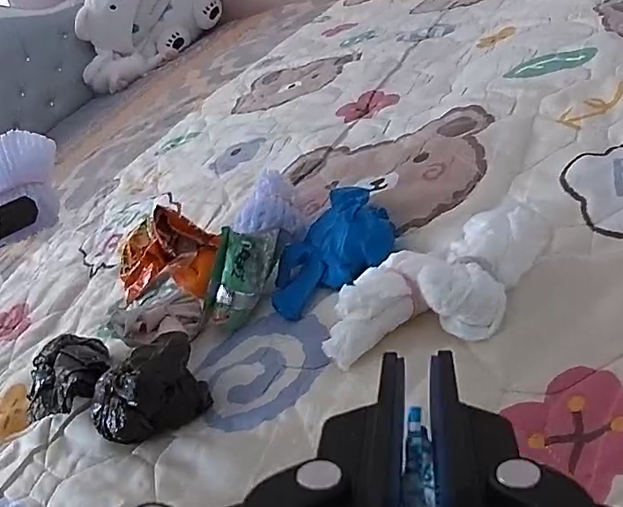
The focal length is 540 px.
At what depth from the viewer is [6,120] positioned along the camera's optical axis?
1902 mm

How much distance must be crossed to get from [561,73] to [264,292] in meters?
0.372

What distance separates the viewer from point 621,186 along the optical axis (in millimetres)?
324

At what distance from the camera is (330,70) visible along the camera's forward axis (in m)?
0.851

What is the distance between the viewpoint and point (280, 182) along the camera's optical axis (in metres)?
0.446

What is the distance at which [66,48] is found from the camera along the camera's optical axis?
2.058 metres

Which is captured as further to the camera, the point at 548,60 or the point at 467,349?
the point at 548,60

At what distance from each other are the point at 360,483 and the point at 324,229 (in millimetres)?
313

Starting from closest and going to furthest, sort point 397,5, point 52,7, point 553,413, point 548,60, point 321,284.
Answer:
1. point 553,413
2. point 321,284
3. point 548,60
4. point 397,5
5. point 52,7

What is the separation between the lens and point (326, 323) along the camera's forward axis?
1.137 ft

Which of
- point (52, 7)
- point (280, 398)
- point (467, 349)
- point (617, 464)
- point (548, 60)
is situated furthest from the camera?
point (52, 7)

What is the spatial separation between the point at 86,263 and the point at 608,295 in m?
0.581

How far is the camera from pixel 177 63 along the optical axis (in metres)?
1.940

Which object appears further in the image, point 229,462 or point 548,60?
point 548,60

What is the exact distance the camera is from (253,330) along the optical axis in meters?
0.381

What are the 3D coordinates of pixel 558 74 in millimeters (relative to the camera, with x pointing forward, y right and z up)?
(495, 250, 186)

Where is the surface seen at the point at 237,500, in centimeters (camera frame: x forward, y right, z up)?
(25.8, -4.2, -12.6)

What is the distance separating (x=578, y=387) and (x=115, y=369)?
0.269 metres

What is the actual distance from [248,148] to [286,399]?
44.9 cm

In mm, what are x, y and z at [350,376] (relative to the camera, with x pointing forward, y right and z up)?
(298, 20, -68)

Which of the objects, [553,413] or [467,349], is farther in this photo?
[467,349]

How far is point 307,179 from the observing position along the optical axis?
0.547 m

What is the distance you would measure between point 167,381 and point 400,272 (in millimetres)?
149
